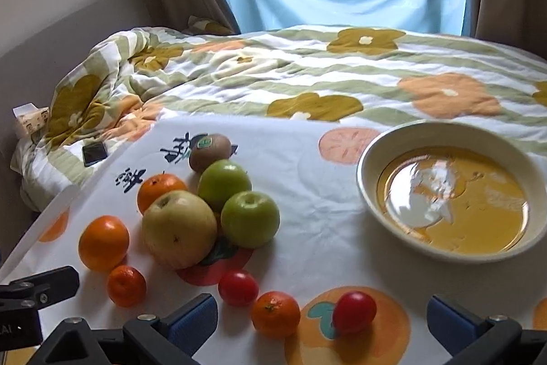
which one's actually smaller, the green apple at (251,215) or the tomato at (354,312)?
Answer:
the tomato
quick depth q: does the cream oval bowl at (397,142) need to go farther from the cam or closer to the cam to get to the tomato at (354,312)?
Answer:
closer
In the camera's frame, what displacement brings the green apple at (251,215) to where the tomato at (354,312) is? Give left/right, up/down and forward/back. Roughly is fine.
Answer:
right by 83 millimeters; down by 70 millimeters; back by 48 millimeters
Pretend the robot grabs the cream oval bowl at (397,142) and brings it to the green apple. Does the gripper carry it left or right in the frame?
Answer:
left
